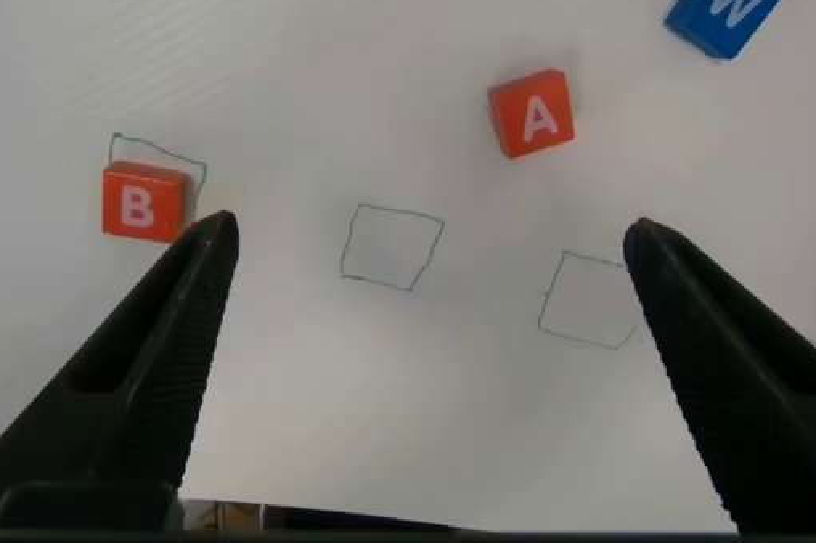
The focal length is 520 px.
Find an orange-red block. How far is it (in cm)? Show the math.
Pixel: (145, 188)
Opposite edges: (103, 195), (184, 207)
Size in pixels = √((184 − 103)² + (207 − 195)²) = 82 px
Physical size ≈ 3.2 cm
Distance = focal length × physical size / size in pixels = 520 × 3.2 / 82 = 20.3 cm
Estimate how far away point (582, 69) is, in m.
0.221
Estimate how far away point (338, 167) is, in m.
0.230
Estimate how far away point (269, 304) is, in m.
0.257
